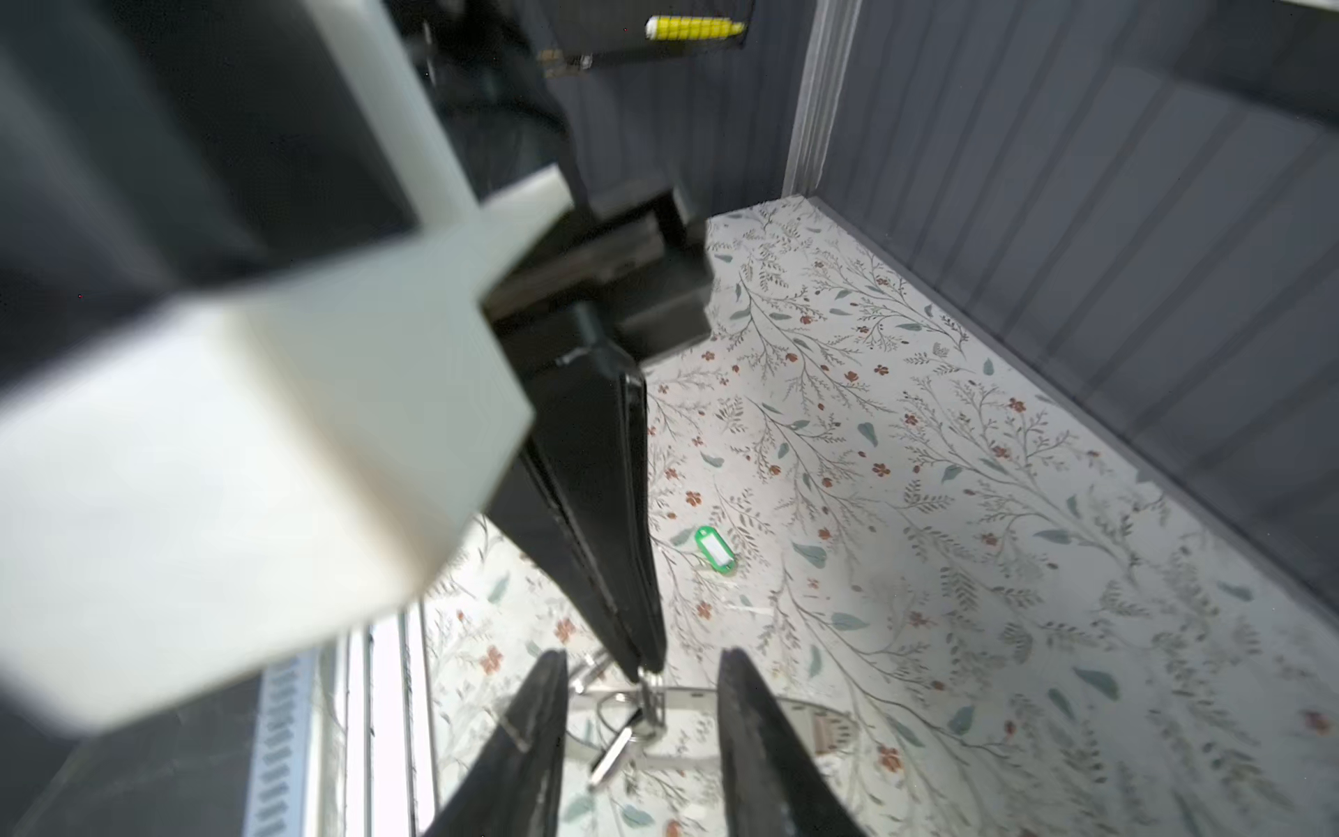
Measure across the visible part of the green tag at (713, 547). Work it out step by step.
True size ≈ 4.8 cm
Endpoints: (699, 528), (731, 571)
Size in pixels = sqrt((731 - 699)^2 + (571 - 528)^2) = 54 px
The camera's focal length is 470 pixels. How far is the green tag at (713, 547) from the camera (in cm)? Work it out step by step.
Depth = focal length * true size / size in pixels = 470 * 4.8 / 54 = 41.8 cm
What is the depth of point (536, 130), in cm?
11.7
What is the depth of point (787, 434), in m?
0.53
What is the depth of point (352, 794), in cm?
34.5
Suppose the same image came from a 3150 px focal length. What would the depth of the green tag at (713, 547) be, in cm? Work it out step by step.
Depth = focal length * true size / size in pixels = 3150 * 4.8 / 54 = 280.0 cm
